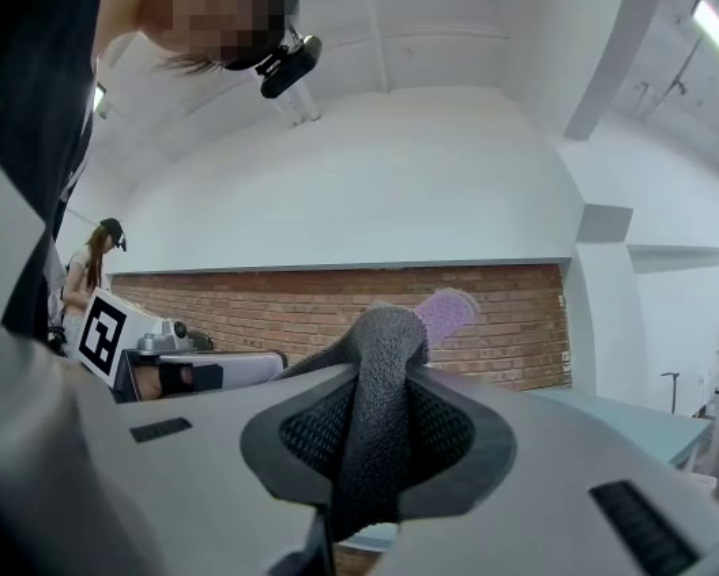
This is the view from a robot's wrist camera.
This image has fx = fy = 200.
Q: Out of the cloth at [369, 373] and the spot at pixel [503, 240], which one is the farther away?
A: The spot at pixel [503, 240] is farther.
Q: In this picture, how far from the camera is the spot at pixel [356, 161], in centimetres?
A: Looks like 122.7 centimetres.
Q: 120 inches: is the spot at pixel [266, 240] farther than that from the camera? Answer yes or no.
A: No
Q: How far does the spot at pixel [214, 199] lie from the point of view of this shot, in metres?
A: The spot at pixel [214, 199] sits about 1.566 metres away.
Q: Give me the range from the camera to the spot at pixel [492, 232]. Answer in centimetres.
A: Depth: 89.4 centimetres.
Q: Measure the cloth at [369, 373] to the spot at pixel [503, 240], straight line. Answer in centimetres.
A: 109.8 centimetres or so.
